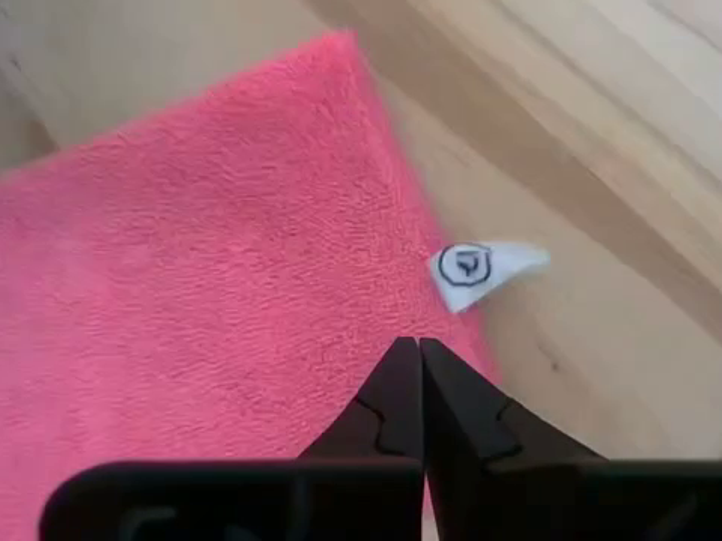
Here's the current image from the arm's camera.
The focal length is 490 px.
Query: Pixel <50, 268> — depth? Use a full sentence.
Result: Relative to the camera, pixel <50, 268> sits at a depth of 18.8 cm.
Query: what is distance of the white tag to the camera
Use a full sentence.
Result: Measured from the camera, the white tag is 17.2 cm away.
